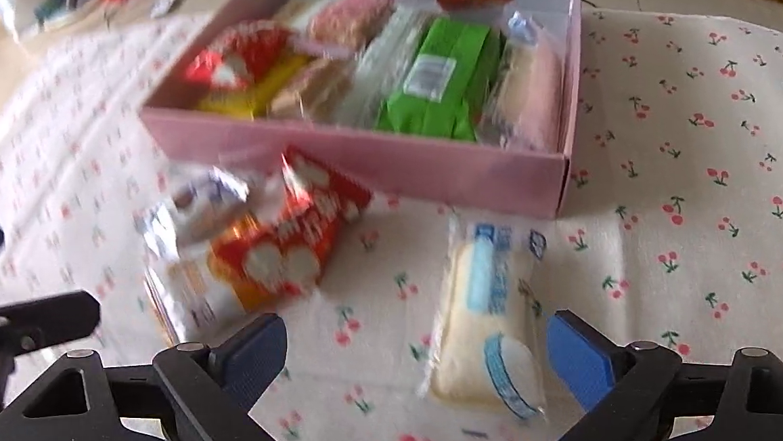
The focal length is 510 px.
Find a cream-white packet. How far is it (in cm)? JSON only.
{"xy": [487, 320], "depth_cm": 19.6}
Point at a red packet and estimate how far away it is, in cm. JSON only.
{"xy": [308, 232], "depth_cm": 23.5}
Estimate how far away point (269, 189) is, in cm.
28.1
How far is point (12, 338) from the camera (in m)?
0.12
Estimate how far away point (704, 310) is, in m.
0.21
